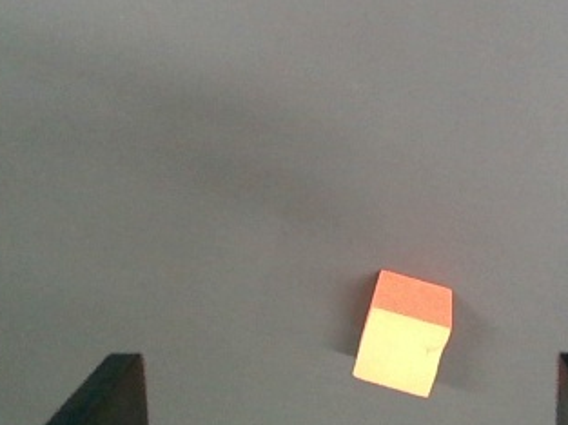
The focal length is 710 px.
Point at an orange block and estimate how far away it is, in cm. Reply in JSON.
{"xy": [409, 316], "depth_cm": 51.7}
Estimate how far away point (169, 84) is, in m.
0.544
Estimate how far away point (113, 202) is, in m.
0.573
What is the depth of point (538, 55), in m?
0.513
